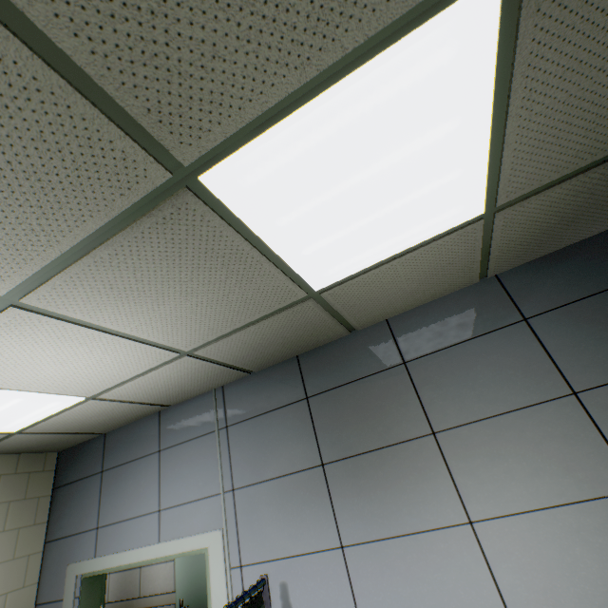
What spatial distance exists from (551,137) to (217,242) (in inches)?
54.8

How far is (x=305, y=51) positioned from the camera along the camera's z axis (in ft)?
2.52

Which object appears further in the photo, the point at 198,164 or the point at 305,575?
the point at 305,575

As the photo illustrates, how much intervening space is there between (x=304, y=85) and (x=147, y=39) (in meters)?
0.39

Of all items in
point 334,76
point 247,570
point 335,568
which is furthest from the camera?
point 247,570

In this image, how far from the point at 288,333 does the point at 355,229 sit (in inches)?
41.2

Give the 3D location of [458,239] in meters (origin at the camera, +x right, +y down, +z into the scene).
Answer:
(0.84, -0.35, 1.66)

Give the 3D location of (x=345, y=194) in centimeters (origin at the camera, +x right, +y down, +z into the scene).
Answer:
(16, -43, 120)

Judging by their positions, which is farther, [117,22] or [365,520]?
[365,520]

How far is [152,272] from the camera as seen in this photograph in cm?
133

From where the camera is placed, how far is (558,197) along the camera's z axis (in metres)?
1.54

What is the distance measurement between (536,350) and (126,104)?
234 centimetres

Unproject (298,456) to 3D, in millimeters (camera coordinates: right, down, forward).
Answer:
(-40, 1159, 2311)

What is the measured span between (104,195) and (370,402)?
1.99 metres

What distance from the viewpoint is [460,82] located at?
924 millimetres

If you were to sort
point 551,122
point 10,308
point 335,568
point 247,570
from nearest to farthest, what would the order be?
1. point 551,122
2. point 10,308
3. point 335,568
4. point 247,570

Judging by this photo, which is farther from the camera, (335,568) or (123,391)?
(123,391)

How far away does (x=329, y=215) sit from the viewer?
1.28 m

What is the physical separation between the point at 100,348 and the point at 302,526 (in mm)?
1790

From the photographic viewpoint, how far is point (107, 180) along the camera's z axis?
0.94m

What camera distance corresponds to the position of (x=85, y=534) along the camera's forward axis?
2957 millimetres

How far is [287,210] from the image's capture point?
120cm

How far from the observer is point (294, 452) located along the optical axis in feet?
7.67
